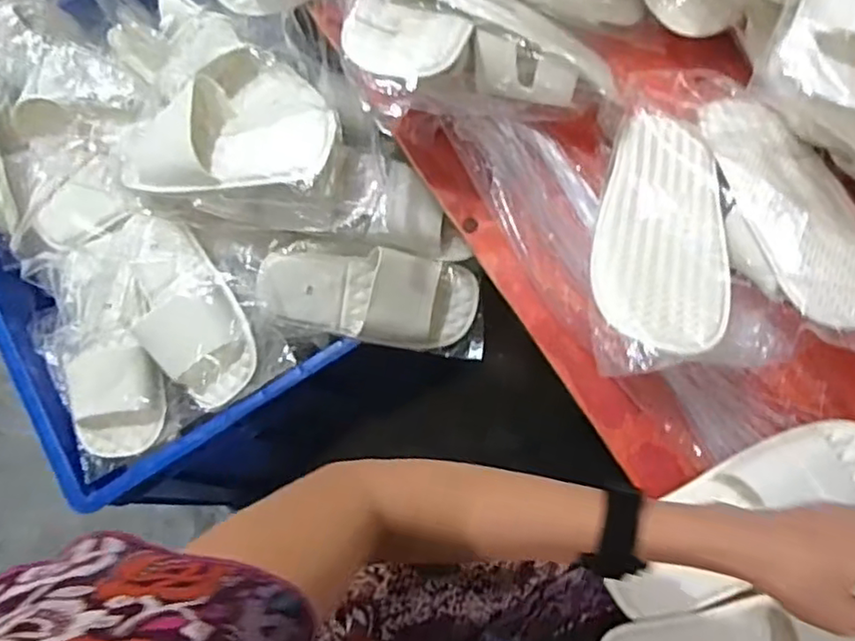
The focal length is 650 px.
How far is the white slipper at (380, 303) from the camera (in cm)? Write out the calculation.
Opposite edges: (258, 269), (476, 317)
True size across the view ≈ 24.4 cm
Apparent size = √((476 − 258)² + (317 − 269)²) = 223 px
Distance = focal length × true size ÷ apparent size = 650 × 24.4 ÷ 223 = 71.1 cm
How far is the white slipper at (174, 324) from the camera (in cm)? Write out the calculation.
Opposite edges: (118, 227), (239, 395)
True size across the view ≈ 22.9 cm
Apparent size = √((239 − 118)² + (395 − 227)²) = 207 px
Distance = focal length × true size ÷ apparent size = 650 × 22.9 ÷ 207 = 71.9 cm
